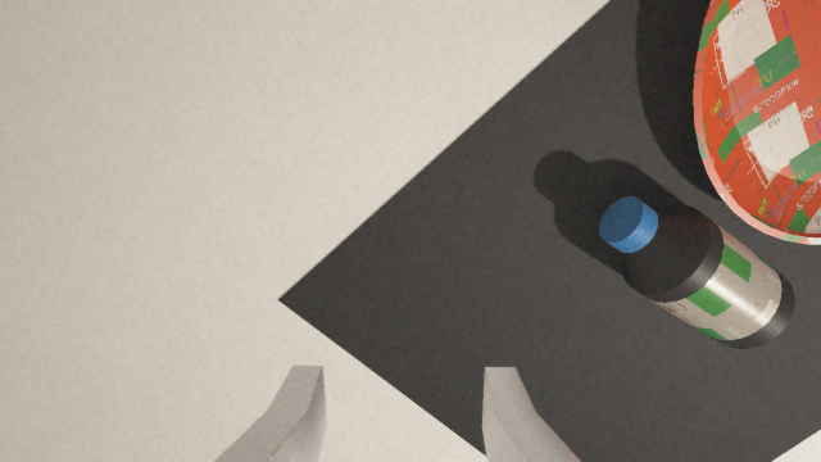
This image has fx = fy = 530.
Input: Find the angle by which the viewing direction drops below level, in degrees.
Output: ~62 deg
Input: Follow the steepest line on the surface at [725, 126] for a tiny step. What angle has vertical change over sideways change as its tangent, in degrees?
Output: ~27 deg
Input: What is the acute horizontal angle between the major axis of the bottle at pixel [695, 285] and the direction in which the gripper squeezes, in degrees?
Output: ~35 deg
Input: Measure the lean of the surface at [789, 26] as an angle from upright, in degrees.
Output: ~90 deg
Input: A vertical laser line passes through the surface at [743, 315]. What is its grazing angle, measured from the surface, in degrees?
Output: ~84 deg
